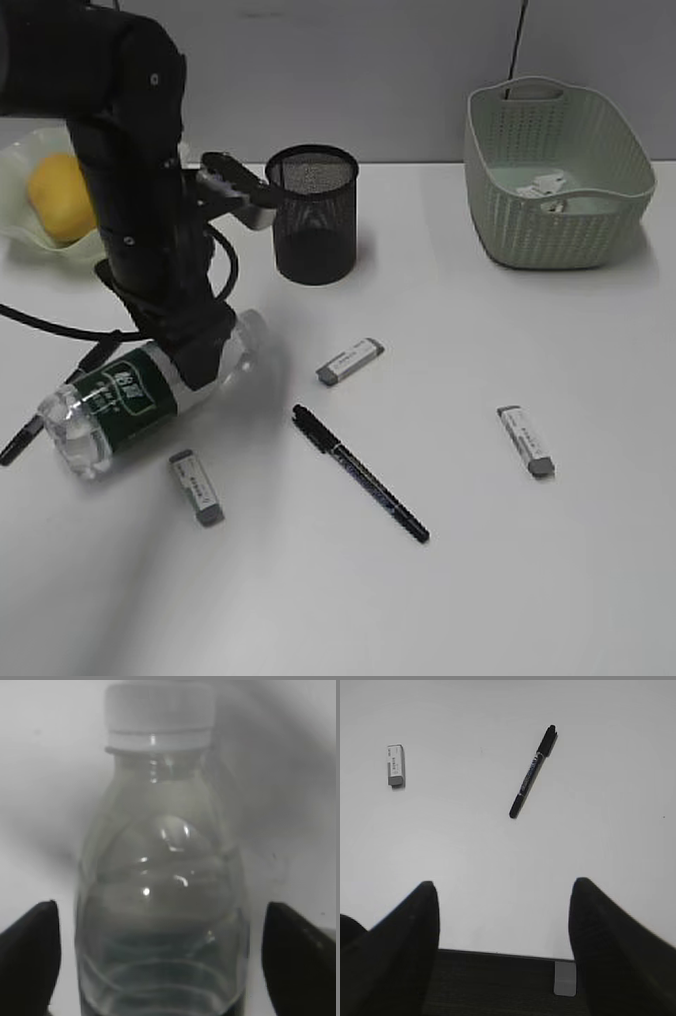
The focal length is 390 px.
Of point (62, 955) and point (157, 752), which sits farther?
point (62, 955)

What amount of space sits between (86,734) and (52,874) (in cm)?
6.0

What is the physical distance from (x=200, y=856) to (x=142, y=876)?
24 mm

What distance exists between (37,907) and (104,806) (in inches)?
2.05

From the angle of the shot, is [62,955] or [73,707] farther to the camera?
[62,955]

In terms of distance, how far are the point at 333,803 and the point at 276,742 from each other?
3.3cm

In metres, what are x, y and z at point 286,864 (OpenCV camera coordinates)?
(0.048, 0.007, 0.162)

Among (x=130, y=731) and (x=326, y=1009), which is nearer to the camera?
(x=326, y=1009)

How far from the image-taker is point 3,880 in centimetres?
16.1

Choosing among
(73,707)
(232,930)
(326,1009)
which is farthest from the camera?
(232,930)

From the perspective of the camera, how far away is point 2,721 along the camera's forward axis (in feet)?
0.450

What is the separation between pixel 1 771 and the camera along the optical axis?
14.4 centimetres

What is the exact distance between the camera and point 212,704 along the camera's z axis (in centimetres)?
13.7

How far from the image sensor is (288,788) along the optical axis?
0.149 metres

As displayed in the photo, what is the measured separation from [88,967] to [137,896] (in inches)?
1.32

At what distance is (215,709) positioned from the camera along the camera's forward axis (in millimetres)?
137

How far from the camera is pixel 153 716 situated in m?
0.138

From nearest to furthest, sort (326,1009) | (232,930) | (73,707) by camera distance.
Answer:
(326,1009)
(73,707)
(232,930)

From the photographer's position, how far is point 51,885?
0.534 ft

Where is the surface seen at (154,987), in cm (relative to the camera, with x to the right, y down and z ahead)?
(-0.5, 5.2, 15.0)

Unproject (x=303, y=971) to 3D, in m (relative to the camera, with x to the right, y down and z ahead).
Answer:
(0.032, 0.029, 0.095)

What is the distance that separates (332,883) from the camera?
16.6 cm

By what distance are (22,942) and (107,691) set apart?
0.292ft
